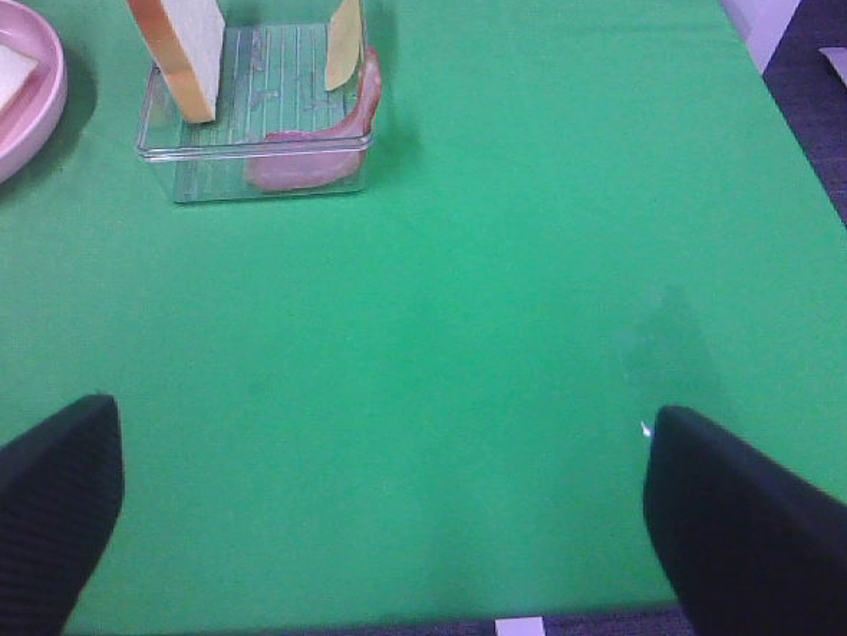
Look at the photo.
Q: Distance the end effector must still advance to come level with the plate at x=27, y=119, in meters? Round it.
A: About 0.38 meters, forward only.
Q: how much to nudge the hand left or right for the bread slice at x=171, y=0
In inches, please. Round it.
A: From here, 5 inches to the left.
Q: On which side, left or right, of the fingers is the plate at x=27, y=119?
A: Left, I think.
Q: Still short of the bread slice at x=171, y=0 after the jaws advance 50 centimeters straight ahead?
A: No
